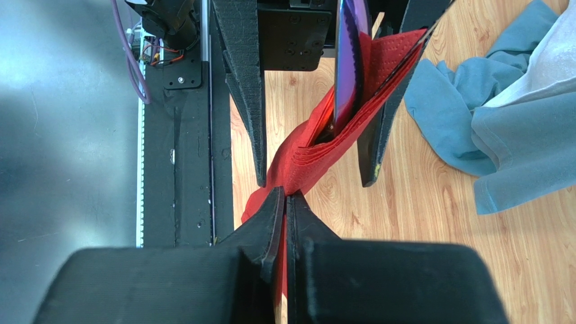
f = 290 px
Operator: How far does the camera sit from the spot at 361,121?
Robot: 118mm
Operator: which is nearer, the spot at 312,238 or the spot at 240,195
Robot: the spot at 312,238
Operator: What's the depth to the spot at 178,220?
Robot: 493mm
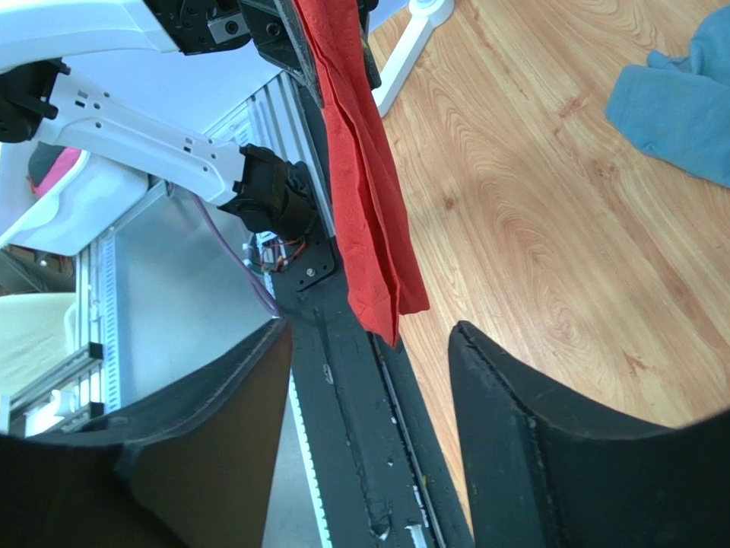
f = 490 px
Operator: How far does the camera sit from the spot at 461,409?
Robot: 127mm
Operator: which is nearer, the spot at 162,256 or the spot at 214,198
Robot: the spot at 214,198
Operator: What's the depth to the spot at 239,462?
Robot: 96mm
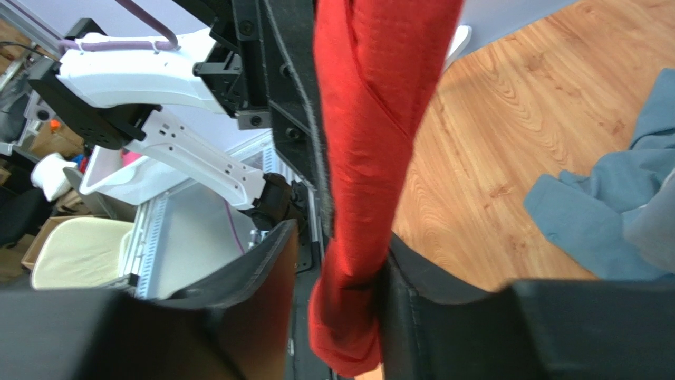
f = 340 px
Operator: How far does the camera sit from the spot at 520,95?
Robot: 587mm
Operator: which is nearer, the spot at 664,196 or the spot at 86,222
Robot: the spot at 664,196
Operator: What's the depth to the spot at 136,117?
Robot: 425mm
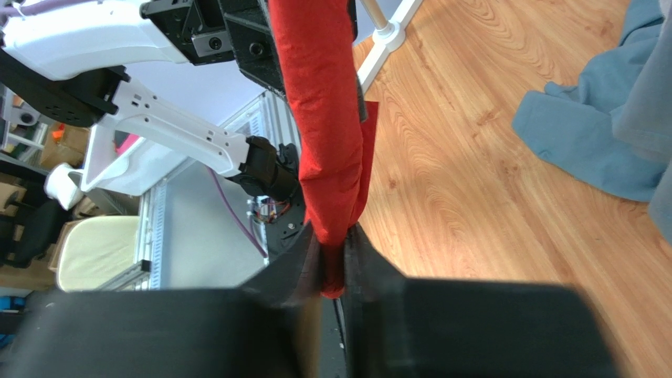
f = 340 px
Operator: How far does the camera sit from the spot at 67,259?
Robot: 1266mm
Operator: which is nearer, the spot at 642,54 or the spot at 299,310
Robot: the spot at 299,310
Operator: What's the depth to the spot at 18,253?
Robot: 2947mm
